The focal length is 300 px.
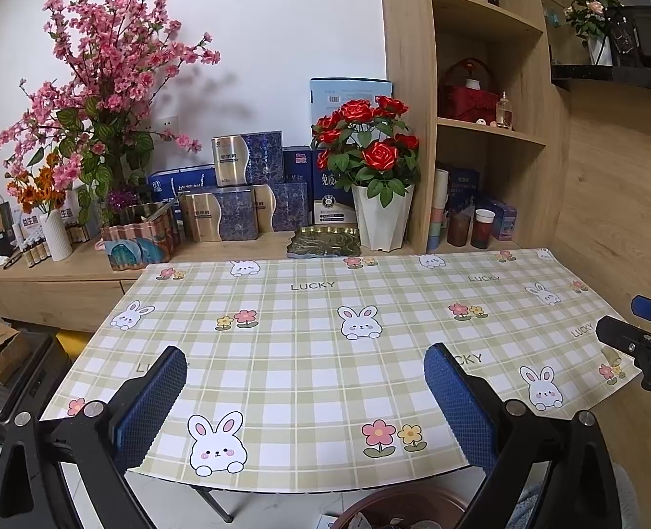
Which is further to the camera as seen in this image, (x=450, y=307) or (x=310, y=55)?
(x=310, y=55)

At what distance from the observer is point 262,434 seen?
317 millimetres

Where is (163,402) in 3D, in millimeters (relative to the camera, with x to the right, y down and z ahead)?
(-55, 49, 83)

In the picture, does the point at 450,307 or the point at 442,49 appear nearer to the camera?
the point at 450,307

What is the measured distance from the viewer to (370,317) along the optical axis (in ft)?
1.741

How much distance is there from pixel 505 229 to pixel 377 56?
2.494 ft

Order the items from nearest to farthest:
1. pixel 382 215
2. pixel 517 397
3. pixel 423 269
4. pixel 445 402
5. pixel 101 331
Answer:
pixel 445 402
pixel 517 397
pixel 101 331
pixel 423 269
pixel 382 215

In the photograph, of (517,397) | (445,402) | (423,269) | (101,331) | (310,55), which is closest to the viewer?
(445,402)

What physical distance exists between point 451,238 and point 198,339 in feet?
2.567

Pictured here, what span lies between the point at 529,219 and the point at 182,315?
104.1 cm

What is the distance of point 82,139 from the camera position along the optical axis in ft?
2.189

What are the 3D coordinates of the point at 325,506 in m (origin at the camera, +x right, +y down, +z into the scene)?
(0.013, 0.630, 0.582)

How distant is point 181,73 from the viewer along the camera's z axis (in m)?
0.820

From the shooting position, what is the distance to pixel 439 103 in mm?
875

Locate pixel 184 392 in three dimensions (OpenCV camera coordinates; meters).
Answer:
(-0.200, 0.185, 0.362)

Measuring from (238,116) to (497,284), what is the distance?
96.9 cm

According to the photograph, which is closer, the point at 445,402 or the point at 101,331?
the point at 445,402

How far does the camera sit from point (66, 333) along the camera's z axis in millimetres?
835

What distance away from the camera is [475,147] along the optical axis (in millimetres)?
998

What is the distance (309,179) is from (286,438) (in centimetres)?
80.6

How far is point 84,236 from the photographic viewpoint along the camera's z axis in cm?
94.3

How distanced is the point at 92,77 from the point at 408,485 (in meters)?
1.291

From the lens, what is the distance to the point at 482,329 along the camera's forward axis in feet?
1.604
